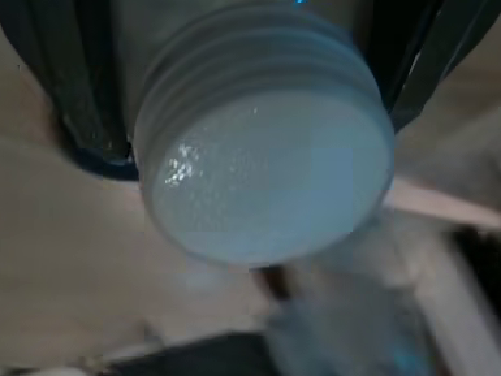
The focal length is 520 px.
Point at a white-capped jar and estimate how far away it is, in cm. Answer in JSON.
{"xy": [257, 120], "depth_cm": 6.5}
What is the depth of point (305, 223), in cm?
7.6
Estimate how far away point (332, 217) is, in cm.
7.5
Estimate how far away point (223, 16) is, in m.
0.071
